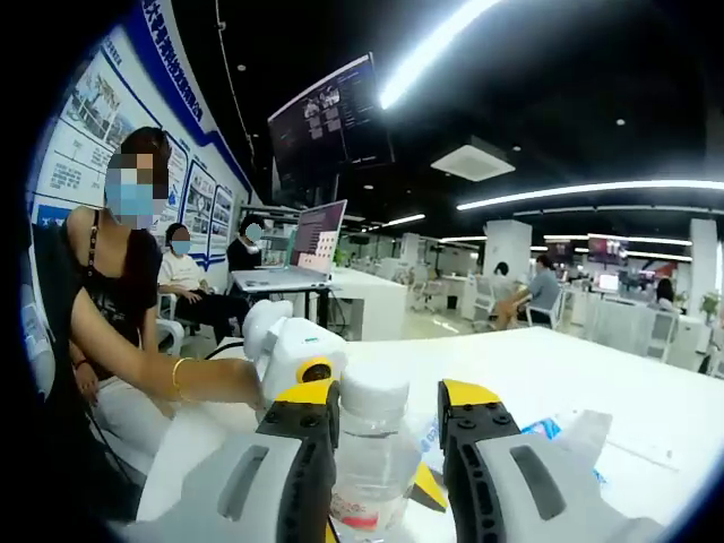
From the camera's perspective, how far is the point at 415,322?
375.0 centimetres

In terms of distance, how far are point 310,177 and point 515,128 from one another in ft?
9.002

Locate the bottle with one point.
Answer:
(373, 447)

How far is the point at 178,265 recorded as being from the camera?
1453 millimetres

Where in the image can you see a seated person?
(119, 294)

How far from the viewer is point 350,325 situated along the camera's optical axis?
2.212 metres

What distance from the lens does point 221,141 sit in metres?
2.387

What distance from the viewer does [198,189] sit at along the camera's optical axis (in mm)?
2105

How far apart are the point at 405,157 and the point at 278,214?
111.18 inches

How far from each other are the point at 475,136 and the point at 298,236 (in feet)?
9.346

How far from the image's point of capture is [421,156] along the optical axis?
3479 millimetres

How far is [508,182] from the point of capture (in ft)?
12.098

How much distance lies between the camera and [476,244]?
5145 mm

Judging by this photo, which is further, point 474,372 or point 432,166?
point 432,166

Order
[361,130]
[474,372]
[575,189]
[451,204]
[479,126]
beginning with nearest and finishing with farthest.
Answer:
[474,372] < [361,130] < [479,126] < [575,189] < [451,204]

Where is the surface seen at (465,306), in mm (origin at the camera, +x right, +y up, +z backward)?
(1396, -524, -3950)

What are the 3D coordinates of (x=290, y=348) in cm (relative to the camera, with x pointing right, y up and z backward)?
(-6.5, -5.1, -15.2)

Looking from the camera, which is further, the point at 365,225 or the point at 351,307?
the point at 365,225

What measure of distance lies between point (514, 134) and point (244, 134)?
3890mm
